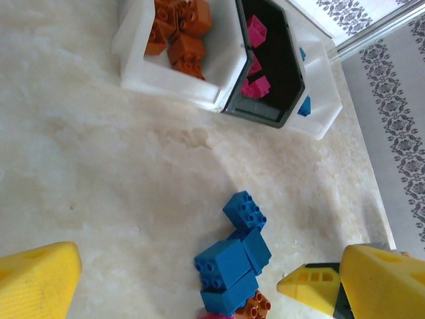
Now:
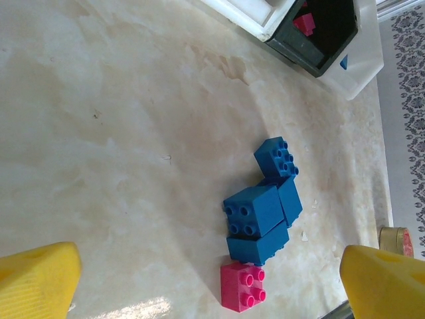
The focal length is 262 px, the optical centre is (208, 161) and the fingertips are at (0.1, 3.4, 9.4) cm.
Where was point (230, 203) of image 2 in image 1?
[199, 260]
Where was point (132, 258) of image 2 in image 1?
out of view
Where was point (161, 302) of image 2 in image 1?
out of view
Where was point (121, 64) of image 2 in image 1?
[92, 160]
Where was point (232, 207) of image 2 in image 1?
[200, 263]
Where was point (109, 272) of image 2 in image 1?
out of view
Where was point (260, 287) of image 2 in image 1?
out of view
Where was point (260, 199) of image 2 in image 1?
[223, 255]
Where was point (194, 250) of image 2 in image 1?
[167, 308]
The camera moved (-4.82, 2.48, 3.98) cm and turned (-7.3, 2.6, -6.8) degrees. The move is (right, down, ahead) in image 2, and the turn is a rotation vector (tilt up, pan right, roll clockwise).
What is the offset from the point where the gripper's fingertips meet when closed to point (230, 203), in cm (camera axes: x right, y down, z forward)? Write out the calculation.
Same point in image 1: (199, 260)
Lens distortion: small
With the camera's turn undone = (199, 260) rotated by (7.3, -2.6, 6.8) degrees = (178, 221)
Shift in x = 178 - 230 = -52 px
Pixels from centre = 178 - 208 = -30 px
Depth = (focal length * move right - pixels from centre * move ahead) / shift = (262 * (-4.82) - (-30) * 3.98) / (-52) = (-1262.84 - (-119.4)) / (-52) = -1143.44 / (-52) = 22.0 cm
Right of the camera = (x - centre x) * depth / focal length = (230 - 208) * 22.0 / 262 = 1.8 cm
Down from the camera = (y - centre y) * depth / focal length = (203 - 161) * 22.0 / 262 = 3.5 cm
From the fingertips = (right, down, depth) - fingertips = (1.8, 3.5, 22.0) - (0.1, 3.4, 9.4) = (1.7, 0.1, 12.6) cm
Would closing now pinch that exact spot? no
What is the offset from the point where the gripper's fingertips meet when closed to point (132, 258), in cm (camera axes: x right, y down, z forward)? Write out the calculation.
Same point in image 1: out of view, so can't triangulate
Estimated depth ≈ 16.5 cm
Right of the camera = (x - centre x) * depth / focal length = (132 - 208) * 16.5 / 262 = -4.8 cm
Down from the camera = (y - centre y) * depth / focal length = (258 - 161) * 16.5 / 262 = 6.1 cm
From the fingertips = (right, down, depth) - fingertips = (-4.8, 6.1, 16.5) - (0.1, 3.4, 9.4) = (-4.9, 2.7, 7.1) cm
Would closing now pinch that exact spot? no
